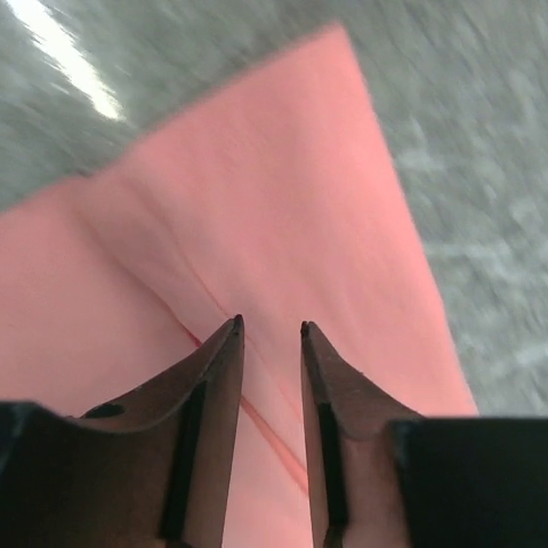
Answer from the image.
gripper advance needed to reach the pink cloth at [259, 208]: 0.06 meters
